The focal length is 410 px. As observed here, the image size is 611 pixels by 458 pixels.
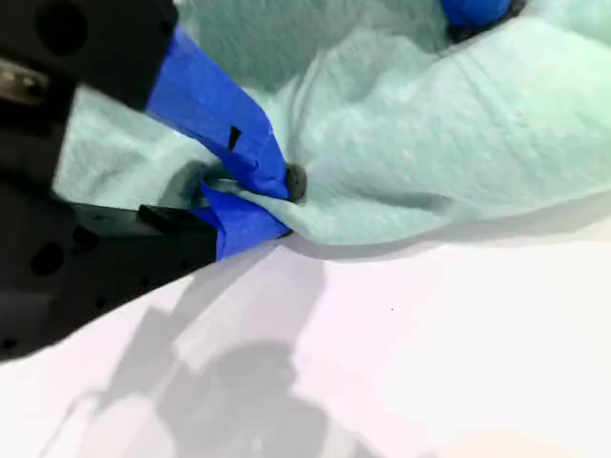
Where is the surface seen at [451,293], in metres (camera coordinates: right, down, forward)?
(0.037, 0.024, 0.122)

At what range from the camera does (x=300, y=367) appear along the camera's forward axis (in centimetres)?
13.4

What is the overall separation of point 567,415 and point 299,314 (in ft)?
0.263

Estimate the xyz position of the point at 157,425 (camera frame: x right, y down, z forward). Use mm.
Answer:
(-61, 81, 152)

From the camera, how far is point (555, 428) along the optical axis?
0.326 feet

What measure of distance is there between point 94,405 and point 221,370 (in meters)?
0.064

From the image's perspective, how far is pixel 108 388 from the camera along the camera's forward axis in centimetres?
16.9

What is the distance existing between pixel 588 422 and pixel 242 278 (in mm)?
115

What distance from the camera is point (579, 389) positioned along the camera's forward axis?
100 millimetres

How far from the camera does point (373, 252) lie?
0.139m

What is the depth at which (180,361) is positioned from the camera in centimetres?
15.8

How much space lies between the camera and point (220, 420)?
0.141 m

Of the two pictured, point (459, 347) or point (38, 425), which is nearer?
point (459, 347)

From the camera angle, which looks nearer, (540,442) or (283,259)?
(540,442)

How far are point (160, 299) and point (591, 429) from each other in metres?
0.154

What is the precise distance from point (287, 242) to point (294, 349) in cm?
4.3

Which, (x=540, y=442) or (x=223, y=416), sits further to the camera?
(x=223, y=416)

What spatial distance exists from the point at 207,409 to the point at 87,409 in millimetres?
62

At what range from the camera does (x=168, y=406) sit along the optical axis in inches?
6.00

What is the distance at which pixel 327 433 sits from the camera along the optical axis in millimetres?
122

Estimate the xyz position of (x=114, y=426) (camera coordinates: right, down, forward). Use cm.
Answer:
(-8.1, 8.6, 16.0)
